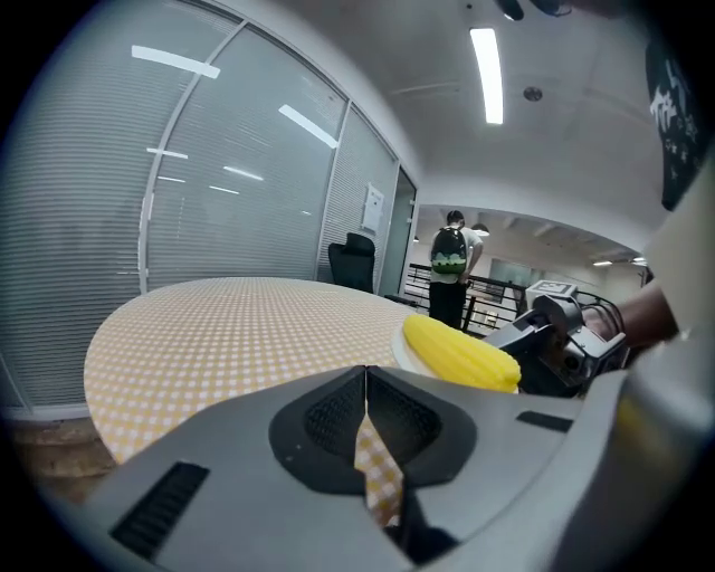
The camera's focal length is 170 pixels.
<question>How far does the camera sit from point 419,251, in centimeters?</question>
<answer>That's 381.4 cm.</answer>
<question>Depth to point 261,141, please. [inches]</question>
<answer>Approximately 27.6 in.</answer>
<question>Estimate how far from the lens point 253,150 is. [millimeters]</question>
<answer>Approximately 686 mm.</answer>
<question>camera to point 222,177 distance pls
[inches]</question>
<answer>Maybe 24.5 in.</answer>
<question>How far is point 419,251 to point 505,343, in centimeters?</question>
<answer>Best guess: 396.9 cm.</answer>
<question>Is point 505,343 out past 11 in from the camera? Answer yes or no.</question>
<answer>No.</answer>
